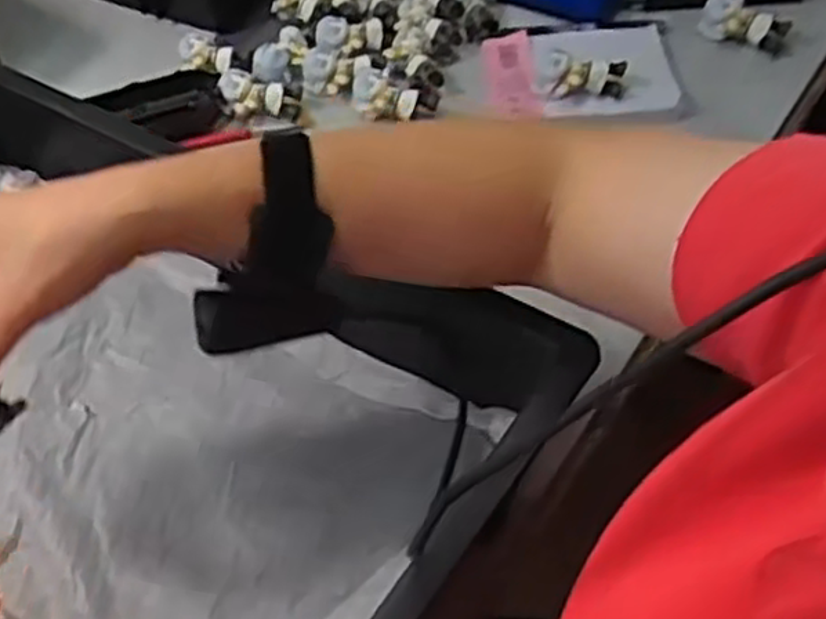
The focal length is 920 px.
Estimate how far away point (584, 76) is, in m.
0.631
